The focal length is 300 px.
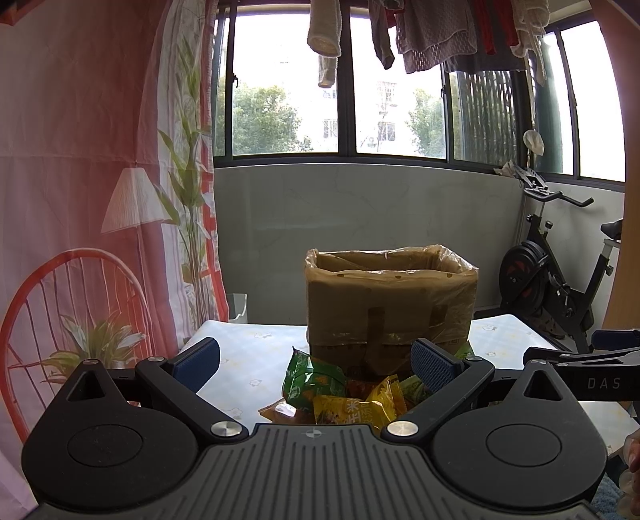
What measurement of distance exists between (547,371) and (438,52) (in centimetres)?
166.1

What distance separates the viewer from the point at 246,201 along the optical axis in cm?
164.1

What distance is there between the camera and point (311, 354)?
510 mm

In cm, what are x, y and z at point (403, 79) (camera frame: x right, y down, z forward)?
(60.5, -130.0, 166.1)

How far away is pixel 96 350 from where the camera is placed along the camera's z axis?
0.386 m

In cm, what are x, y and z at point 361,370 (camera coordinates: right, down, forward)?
(8.2, 17.4, 50.2)

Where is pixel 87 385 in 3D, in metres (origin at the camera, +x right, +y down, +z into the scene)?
(-0.076, 0.038, 0.074)

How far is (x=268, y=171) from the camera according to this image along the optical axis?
5.286 ft

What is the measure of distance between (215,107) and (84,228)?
1.605 m

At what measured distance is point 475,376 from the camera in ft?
0.266

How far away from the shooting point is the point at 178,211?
71.5 cm

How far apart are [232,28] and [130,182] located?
1690mm

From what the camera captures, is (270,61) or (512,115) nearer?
(270,61)

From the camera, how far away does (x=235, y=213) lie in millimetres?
1650

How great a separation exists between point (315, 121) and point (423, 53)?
2.594ft

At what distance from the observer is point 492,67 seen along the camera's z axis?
1.139m

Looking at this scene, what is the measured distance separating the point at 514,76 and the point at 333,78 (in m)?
1.734

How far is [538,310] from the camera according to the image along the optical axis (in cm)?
151.1

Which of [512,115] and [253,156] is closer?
[253,156]

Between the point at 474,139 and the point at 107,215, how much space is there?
232.5 cm

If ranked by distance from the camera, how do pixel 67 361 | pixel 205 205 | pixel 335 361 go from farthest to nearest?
pixel 205 205
pixel 335 361
pixel 67 361

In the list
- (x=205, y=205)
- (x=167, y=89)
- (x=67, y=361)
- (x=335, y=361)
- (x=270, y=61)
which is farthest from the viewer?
(x=270, y=61)

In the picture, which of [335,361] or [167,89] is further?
[167,89]
